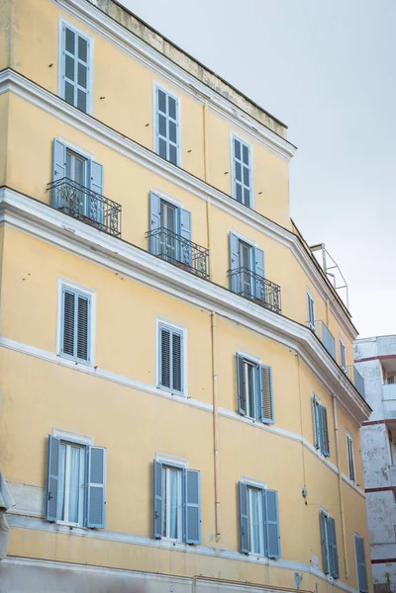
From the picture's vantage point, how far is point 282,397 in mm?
28906

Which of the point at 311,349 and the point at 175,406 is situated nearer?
the point at 175,406

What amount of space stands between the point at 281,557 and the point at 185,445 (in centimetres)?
452

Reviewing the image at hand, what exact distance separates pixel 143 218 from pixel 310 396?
8543mm

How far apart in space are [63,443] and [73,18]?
10.4 meters

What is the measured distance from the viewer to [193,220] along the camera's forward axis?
1088 inches

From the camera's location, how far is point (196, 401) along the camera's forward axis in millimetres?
25703

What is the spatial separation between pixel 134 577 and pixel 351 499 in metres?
14.2

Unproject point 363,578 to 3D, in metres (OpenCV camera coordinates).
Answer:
(5.51, 9.39, 34.50)

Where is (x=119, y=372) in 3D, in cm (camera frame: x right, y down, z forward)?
(-180, 173, 2370)

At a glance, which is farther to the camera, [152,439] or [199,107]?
[199,107]

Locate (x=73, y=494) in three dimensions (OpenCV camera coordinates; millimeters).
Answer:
(-2600, 4154, 21734)

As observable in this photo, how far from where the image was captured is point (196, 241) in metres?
27.5

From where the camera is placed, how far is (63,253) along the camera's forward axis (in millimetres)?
23094

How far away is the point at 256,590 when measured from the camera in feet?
84.4

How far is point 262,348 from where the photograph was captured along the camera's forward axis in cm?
2867

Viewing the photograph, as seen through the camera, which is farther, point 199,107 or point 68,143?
point 199,107

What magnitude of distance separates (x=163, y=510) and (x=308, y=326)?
9.11 m

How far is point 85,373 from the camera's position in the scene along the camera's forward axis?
22781 millimetres

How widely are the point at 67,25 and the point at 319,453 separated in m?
14.5

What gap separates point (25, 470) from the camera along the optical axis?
814 inches
